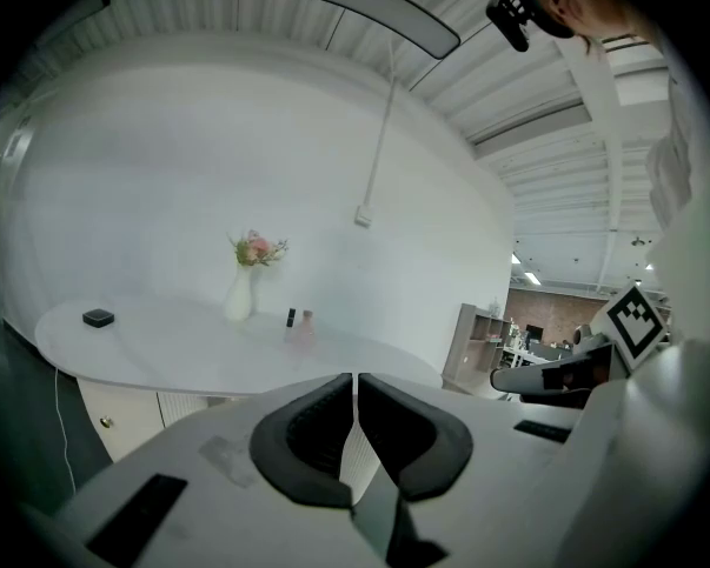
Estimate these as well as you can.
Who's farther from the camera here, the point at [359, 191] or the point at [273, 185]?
Between the point at [359, 191] and the point at [273, 185], the one lying at greater depth is the point at [359, 191].
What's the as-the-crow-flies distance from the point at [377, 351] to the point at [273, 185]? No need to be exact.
Between the point at [377, 351] and the point at [273, 185], the distance is 83 centimetres.
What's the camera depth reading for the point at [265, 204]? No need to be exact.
Along the camera's viewing axis, the point at [265, 204] is 69 centimetres out.
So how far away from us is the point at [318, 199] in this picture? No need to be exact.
The camera sees the point at [318, 199] at a depth of 78 centimetres.
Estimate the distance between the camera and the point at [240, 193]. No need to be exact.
The point at [240, 193] appears at a camera distance of 64 centimetres.
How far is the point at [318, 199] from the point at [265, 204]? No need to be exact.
The distance of the point at [318, 199] from the point at [265, 204] is about 24 centimetres.
